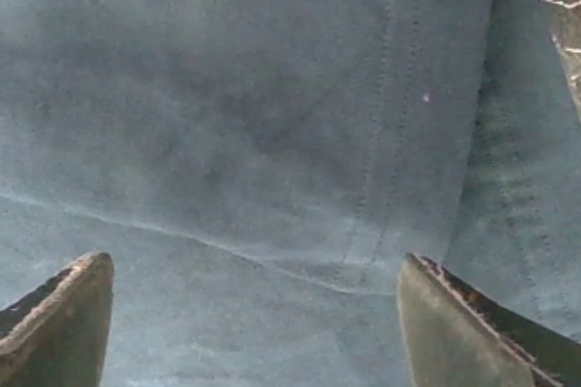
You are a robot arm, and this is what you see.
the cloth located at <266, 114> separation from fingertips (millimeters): 50
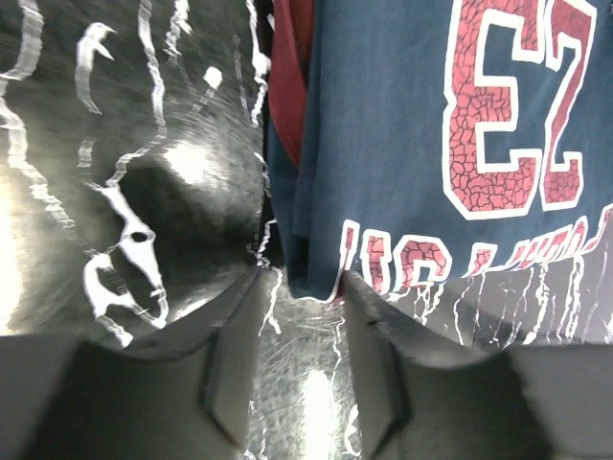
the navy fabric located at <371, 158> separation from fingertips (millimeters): 56
